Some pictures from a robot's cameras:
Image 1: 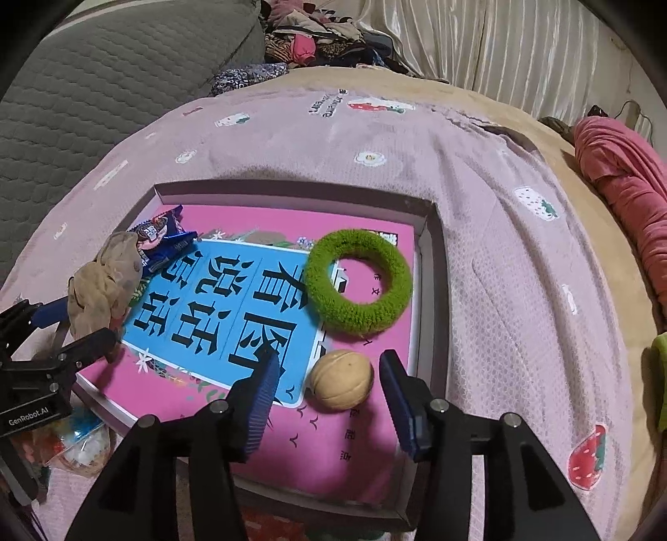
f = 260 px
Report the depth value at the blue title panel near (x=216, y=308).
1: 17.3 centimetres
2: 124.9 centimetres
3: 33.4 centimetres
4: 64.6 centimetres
1: 17.3 centimetres
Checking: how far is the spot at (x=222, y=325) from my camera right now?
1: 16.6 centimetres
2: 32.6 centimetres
1: 16.6 centimetres
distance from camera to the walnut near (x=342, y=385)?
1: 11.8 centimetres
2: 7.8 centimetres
1: 11.8 centimetres
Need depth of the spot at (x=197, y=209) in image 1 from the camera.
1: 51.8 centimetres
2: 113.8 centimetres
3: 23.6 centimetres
3: 23.6 centimetres
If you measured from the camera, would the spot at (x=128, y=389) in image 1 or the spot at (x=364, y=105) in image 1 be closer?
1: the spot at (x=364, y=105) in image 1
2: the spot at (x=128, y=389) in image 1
2: the spot at (x=128, y=389) in image 1
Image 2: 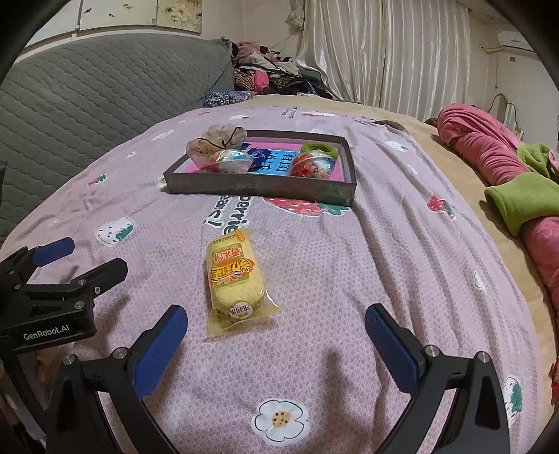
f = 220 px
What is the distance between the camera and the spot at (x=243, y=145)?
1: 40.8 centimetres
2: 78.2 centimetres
1: 40.8 centimetres
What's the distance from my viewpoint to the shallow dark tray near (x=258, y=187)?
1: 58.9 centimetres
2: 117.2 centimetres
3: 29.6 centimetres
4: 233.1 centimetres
3: 29.6 centimetres
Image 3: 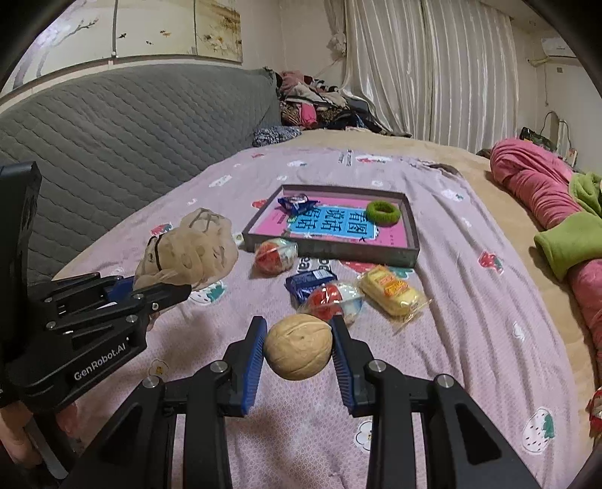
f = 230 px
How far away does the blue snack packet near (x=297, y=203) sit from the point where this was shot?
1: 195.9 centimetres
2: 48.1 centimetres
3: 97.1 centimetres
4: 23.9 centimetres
2: 48.1 centimetres
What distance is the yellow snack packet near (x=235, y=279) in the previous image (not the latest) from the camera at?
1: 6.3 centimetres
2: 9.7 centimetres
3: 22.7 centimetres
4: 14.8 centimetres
4: 14.8 centimetres
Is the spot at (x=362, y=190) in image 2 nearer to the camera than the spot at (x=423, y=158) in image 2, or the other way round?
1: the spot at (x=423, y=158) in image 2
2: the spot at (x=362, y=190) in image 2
2: the spot at (x=362, y=190) in image 2
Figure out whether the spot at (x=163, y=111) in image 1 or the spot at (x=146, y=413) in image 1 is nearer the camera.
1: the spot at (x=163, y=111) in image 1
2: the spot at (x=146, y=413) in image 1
2: the spot at (x=146, y=413) in image 1
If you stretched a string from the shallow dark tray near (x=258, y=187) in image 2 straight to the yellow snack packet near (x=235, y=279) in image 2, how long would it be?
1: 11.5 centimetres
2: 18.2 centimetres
2: 18.2 centimetres
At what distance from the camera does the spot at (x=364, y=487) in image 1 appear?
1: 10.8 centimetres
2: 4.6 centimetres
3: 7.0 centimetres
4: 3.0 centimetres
1: 10.8 centimetres
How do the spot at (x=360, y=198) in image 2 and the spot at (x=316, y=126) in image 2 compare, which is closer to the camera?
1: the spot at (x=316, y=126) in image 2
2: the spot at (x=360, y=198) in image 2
2: the spot at (x=360, y=198) in image 2
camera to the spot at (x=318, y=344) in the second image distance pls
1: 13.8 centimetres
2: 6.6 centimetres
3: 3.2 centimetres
1: 13.8 centimetres
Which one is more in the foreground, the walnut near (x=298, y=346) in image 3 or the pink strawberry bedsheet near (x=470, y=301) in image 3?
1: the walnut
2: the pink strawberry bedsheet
1: the walnut
